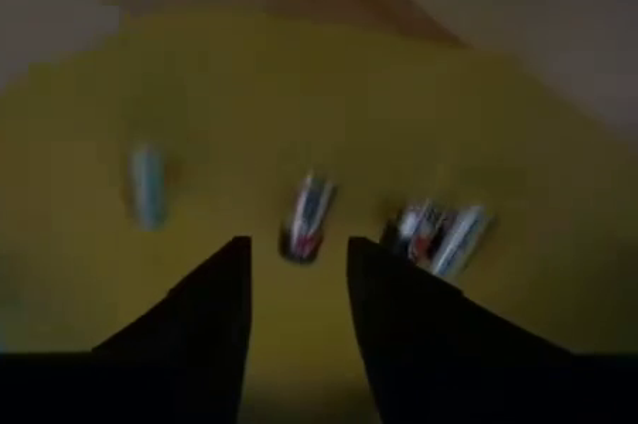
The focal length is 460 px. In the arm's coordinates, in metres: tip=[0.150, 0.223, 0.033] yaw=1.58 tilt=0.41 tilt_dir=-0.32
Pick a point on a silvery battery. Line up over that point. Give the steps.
Silvery battery: at (460, 240)
Spot straight below the gripper: (312, 149)
Gap right in the picture ≈ 0.052 m
Gap up in the picture ≈ -0.032 m
Picture right, in the arm's axes = (cos(yaw), sin(yaw)) = (cos(1.58), sin(1.58)) = (-0.009, 1.000)
Picture up, in the arm's axes = (-sin(yaw), cos(yaw)) = (-1.000, -0.009)
Move = gap right × picture right + gap up × picture up = 0.052 × (-0.009, 1.000) + (-0.032) × (-1.000, -0.009) = (0.032, 0.052) m
New position = tip + move = (0.150, 0.223) + (0.032, 0.052) = (0.182, 0.275) m
Length of the move = √(0.032² + 0.052²) = 0.061 m
Lined up before moving (within 0.02 m)? 0.061 ≥ 0.02, so no
